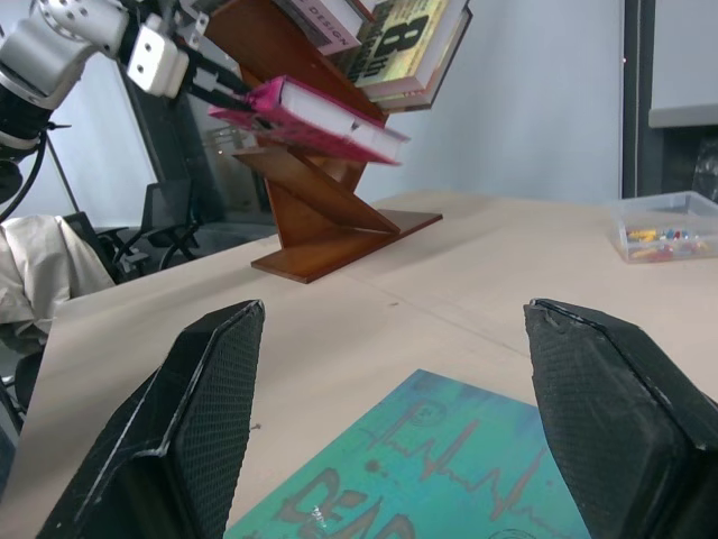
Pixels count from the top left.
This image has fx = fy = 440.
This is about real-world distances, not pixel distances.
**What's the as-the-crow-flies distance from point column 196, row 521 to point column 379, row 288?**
Around 18.1 inches

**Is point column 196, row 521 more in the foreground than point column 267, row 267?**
Yes

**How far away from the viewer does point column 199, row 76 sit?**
Around 16.7 inches

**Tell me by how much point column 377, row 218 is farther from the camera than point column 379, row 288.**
Around 5.7 inches

